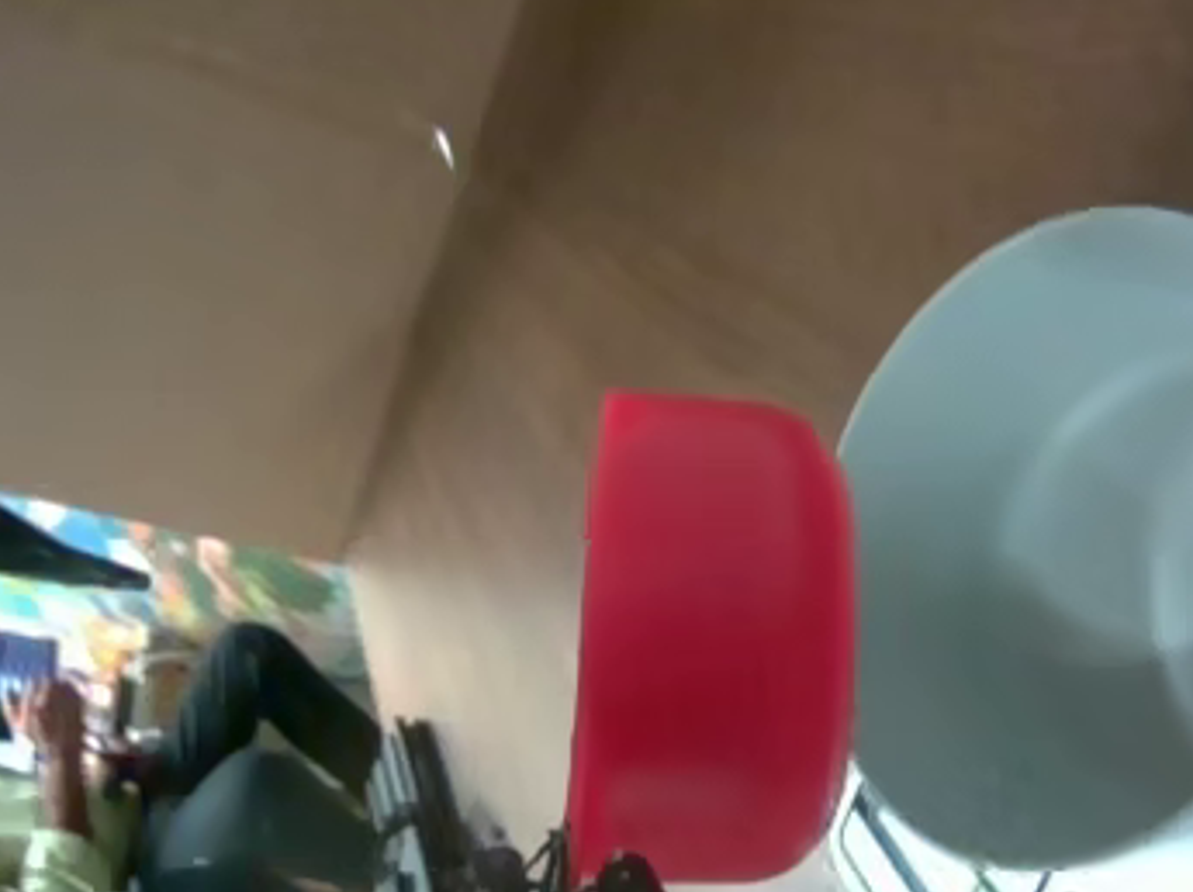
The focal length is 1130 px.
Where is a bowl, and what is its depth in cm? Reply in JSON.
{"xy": [1149, 503], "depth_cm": 23.0}
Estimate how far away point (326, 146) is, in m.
0.906
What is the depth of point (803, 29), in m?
0.488
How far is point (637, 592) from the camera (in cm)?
10.6
